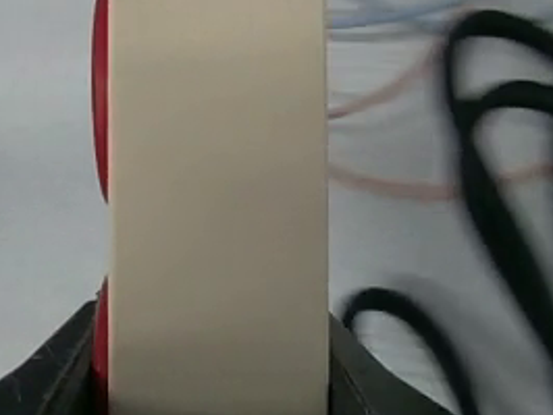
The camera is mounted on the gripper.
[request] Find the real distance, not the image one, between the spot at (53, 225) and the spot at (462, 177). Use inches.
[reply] 6.9 in
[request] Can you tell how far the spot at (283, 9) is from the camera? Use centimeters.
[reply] 10.4 cm
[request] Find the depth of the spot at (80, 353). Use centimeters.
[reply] 11.4 cm
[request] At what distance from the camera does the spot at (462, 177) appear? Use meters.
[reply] 0.197 m
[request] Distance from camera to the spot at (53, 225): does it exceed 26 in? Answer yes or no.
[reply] no
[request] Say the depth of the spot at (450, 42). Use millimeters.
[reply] 207 mm
